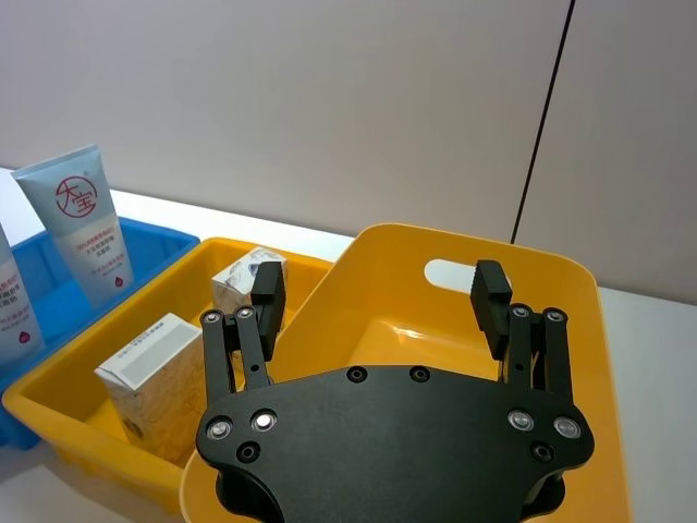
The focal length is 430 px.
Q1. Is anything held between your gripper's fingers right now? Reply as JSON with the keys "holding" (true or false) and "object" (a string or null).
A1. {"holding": false, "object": null}

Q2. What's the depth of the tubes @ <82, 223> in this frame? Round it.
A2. Around 40 cm.

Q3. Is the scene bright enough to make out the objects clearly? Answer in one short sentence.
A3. Yes, the scene is well lit and the objects are easy to make out.

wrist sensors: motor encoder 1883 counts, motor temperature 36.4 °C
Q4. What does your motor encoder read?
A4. 1883 counts

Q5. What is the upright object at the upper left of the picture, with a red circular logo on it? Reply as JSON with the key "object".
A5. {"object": "squeeze tube"}

